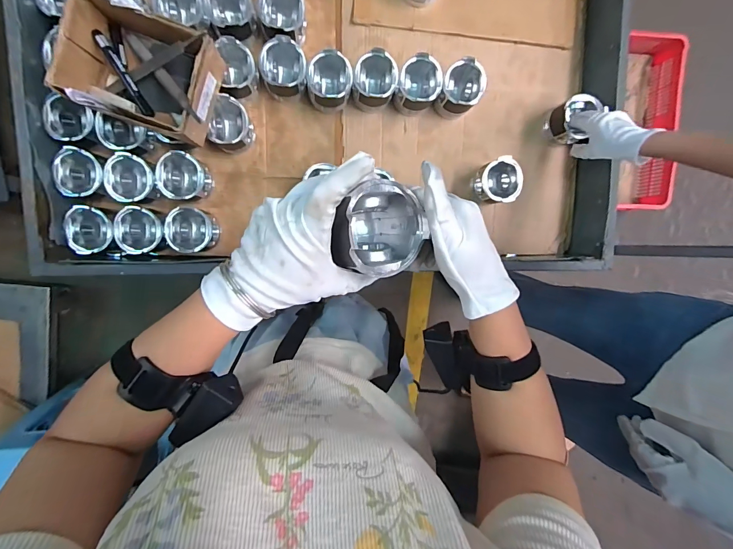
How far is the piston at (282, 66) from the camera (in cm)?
67.3
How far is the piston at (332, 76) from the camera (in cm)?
68.8
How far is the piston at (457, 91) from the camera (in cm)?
71.5
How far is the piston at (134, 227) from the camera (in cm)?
67.3
